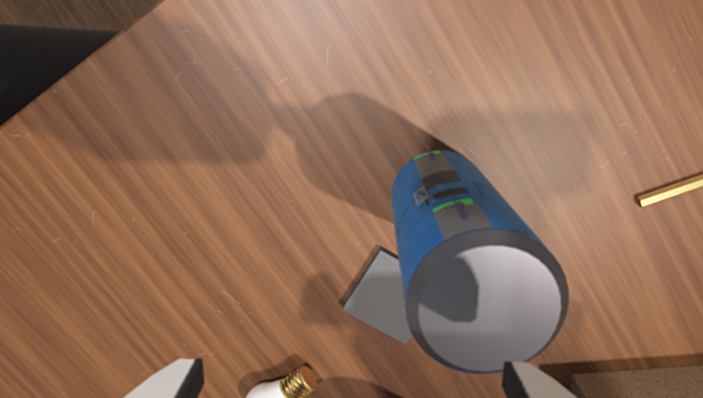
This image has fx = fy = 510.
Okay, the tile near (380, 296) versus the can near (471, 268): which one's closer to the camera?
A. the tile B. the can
B.
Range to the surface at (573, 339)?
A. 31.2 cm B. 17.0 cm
A.
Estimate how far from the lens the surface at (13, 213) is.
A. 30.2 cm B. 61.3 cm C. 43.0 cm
A.
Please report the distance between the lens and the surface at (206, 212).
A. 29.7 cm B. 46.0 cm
A.
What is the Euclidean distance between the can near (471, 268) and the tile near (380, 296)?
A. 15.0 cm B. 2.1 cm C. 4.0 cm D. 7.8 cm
A.
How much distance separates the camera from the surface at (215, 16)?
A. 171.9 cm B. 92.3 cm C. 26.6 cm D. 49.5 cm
C.
